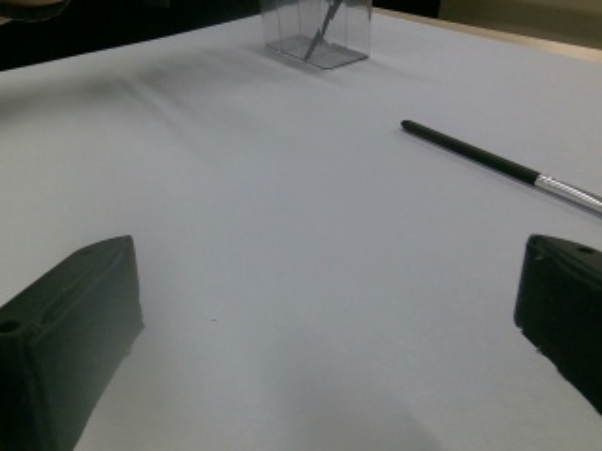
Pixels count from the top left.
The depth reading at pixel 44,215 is 9.7in.
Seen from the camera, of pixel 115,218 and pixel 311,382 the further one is pixel 115,218.
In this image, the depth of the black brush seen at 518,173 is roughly 9.2in.
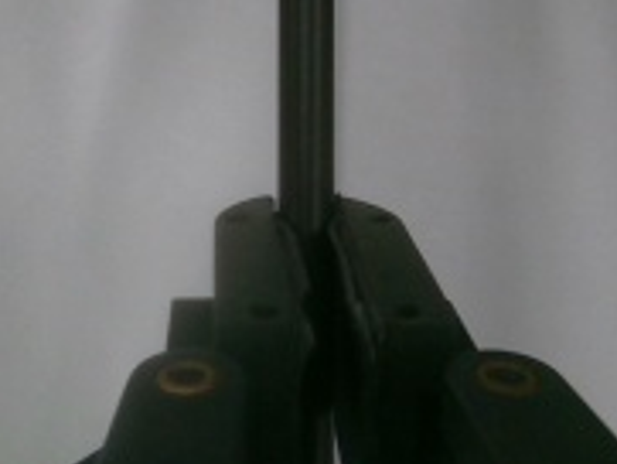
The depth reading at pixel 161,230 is 6.5in.
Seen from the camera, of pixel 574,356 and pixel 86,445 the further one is pixel 574,356.
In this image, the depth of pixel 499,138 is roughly 7.7in.
